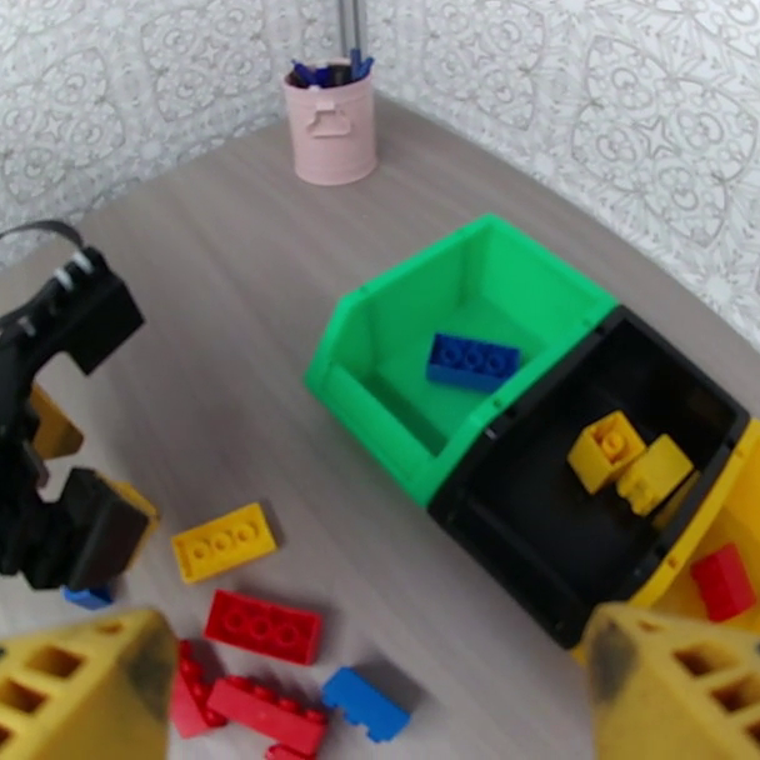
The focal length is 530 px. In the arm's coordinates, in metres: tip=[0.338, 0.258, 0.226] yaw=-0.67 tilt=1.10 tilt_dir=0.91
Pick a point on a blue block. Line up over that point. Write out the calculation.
Blue block: pixel (346, 693)
Going straight down, the gripper lands at: (402, 688)
Error right in the image ≈ -0.029 m
Error up in the image ≈ -0.004 m
Image right, in the arm's axes = (cos(yaw), sin(yaw)) = (cos(-0.67), sin(-0.67)) = (0.784, -0.621)
Image up, in the arm's axes = (-sin(yaw), cos(yaw)) = (0.621, 0.784)
Move = error right · image right + error up · image up = -0.029 · (0.784, -0.621) + (-0.004) · (0.621, 0.784) = (-0.025, 0.015) m
Goal = tip + move = (0.338, 0.258) + (-0.025, 0.015) = (0.313, 0.273) m
Length of the move = √((-0.025)² + 0.015²) = 0.029 m
Already lined up (within 0.02 m)? 0.029 ≥ 0.02, so no
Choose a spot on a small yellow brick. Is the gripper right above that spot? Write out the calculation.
Small yellow brick: pixel (231, 539)
Going straight down, the gripper lands at: (402, 688)
Error right in the image ≈ -0.106 m
Error up in the image ≈ 0.092 m
Image right, in the arm's axes = (cos(yaw), sin(yaw)) = (cos(-0.67), sin(-0.67)) = (0.784, -0.621)
Image up, in the arm's axes = (-sin(yaw), cos(yaw)) = (0.621, 0.784)
Move = error right · image right + error up · image up = -0.106 · (0.784, -0.621) + 0.092 · (0.621, 0.784) = (-0.026, 0.138) m
Goal = tip + move = (0.338, 0.258) + (-0.026, 0.138) = (0.312, 0.396) m
Length of the move = √((-0.026)² + 0.138²) = 0.140 m
Lined up (within 0.02 m)? 0.140 ≥ 0.02, so no
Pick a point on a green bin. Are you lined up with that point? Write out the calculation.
Green bin: pixel (485, 283)
Going straight down, the gripper lands at: (402, 688)
Error right in the image ≈ 0.073 m
Error up in the image ≈ 0.295 m
Image right, in the arm's axes = (cos(yaw), sin(yaw)) = (cos(-0.67), sin(-0.67)) = (0.784, -0.621)
Image up, in the arm's axes = (-sin(yaw), cos(yaw)) = (0.621, 0.784)
Move = error right · image right + error up · image up = 0.073 · (0.784, -0.621) + 0.295 · (0.621, 0.784) = (0.240, 0.186) m
Goal = tip + move = (0.338, 0.258) + (0.240, 0.186) = (0.578, 0.444) m
Length of the move = √(0.240² + 0.186²) = 0.304 m
Lined up (within 0.02 m)? 0.304 ≥ 0.02, so no
